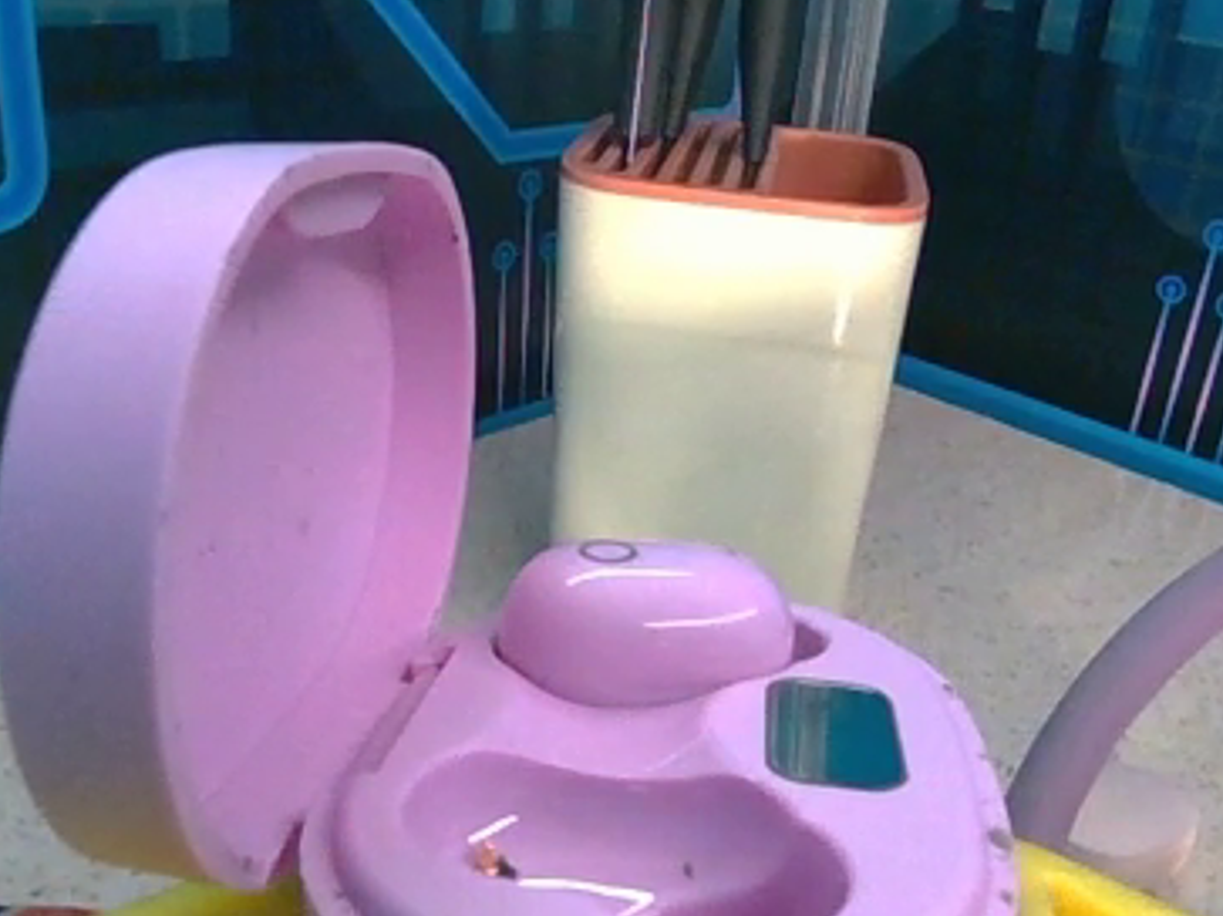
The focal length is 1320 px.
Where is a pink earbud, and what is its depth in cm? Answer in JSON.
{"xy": [611, 621], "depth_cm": 8.6}
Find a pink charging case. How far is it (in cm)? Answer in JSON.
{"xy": [648, 846], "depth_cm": 7.4}
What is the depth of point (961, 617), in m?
0.596
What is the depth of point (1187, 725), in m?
0.534
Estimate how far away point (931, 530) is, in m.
0.675
